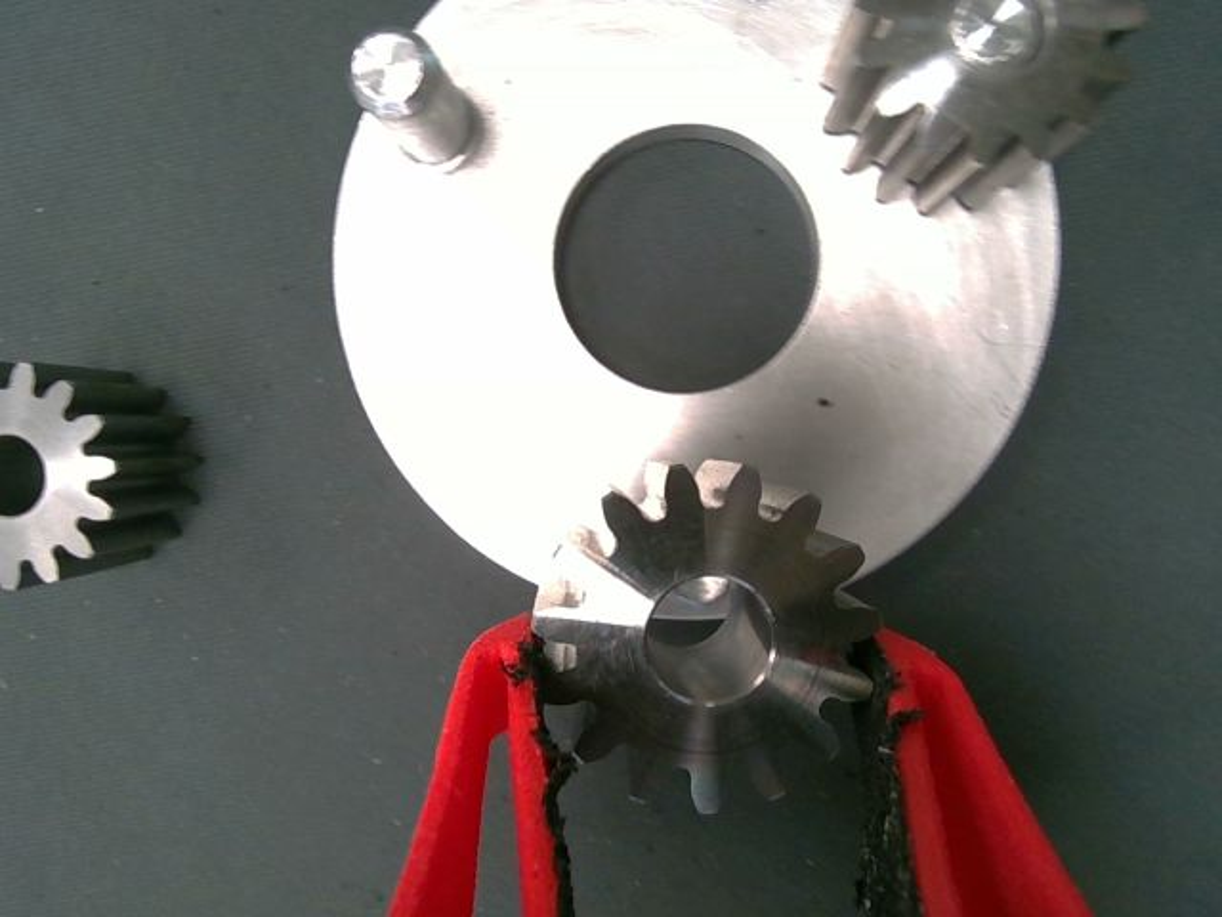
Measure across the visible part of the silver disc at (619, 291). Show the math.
Real span ≈ 13.6 cm
Edge pixels: (337, 291), (1054, 291)
Apparent span = 1054 - 337 = 717 px
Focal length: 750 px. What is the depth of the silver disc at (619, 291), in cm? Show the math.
Depth = focal length · real span / apparent span = 750 · 13.6 / 717 = 14.2 cm
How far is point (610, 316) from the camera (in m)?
0.147
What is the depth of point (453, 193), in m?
0.142
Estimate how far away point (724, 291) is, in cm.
14.6
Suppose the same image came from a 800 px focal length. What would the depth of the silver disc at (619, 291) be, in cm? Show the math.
Depth = focal length · real span / apparent span = 800 · 13.6 / 717 = 15.2 cm
